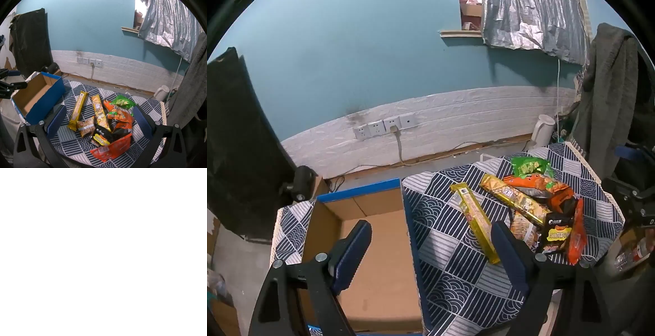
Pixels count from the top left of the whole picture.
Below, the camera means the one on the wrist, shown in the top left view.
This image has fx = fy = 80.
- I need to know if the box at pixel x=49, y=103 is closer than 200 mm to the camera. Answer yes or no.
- no
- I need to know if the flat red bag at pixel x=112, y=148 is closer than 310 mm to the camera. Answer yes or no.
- yes
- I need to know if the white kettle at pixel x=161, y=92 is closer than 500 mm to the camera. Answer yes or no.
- no
